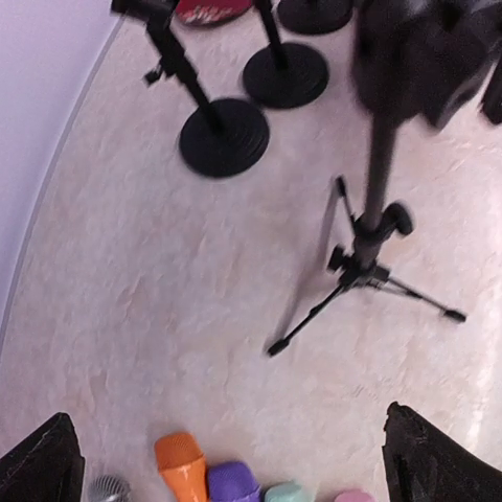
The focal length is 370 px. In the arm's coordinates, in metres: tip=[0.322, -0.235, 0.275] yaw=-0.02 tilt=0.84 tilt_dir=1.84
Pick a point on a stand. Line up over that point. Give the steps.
Stand: pixel (284, 75)
Where the gripper would land: (315, 391)
Offset right in the image ≈ 0.004 m
Offset up in the image ≈ 0.364 m
Image right, in the arm's axes = (cos(yaw), sin(yaw)) = (cos(-0.02), sin(-0.02)) = (1.000, -0.020)
Image up, in the arm's axes = (-sin(yaw), cos(yaw)) = (0.020, 1.000)
Move = offset right × image right + offset up × image up = 0.004 × (1.000, -0.020) + 0.364 × (0.020, 1.000) = (0.011, 0.364) m
New position = tip + move = (0.322, -0.235) + (0.011, 0.364) = (0.333, 0.129) m
Length of the move = √(0.011² + 0.364²) = 0.364 m
Lined up before moving (within 0.02 m)? 0.364 ≥ 0.02, so no
